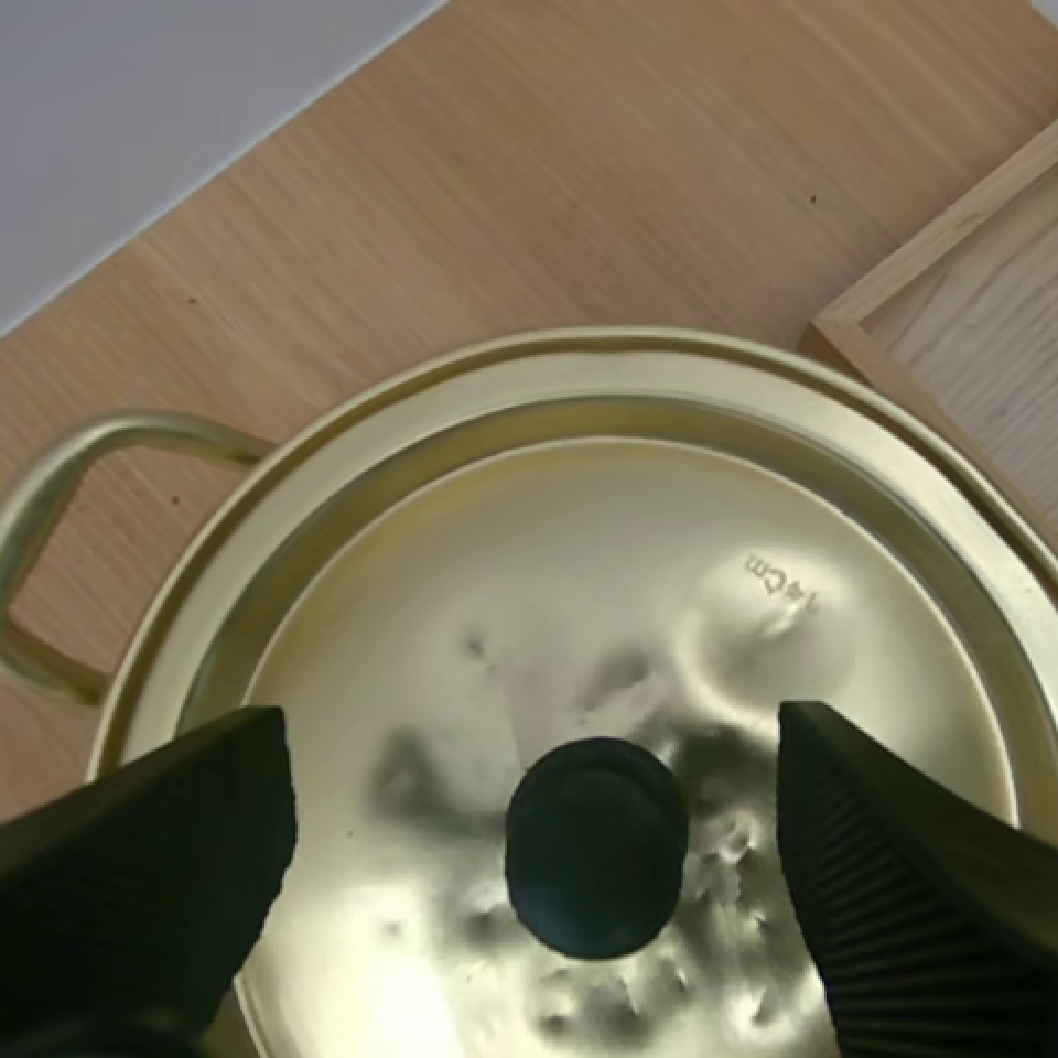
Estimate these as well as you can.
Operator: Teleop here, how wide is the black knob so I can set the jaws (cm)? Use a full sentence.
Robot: The real width of the black knob is roughly 2.4cm.
